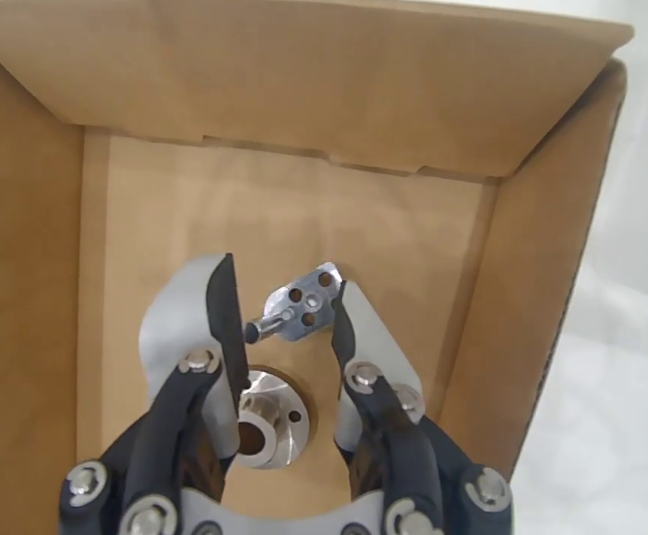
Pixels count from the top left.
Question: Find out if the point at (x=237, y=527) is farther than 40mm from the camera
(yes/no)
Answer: yes

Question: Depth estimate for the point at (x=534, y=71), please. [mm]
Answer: 103mm

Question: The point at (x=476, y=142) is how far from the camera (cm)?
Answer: 13.8cm

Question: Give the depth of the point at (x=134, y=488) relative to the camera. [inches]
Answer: 2.4in

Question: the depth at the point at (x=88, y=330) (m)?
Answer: 0.180m

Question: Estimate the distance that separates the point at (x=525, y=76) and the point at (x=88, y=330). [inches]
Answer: 8.5in

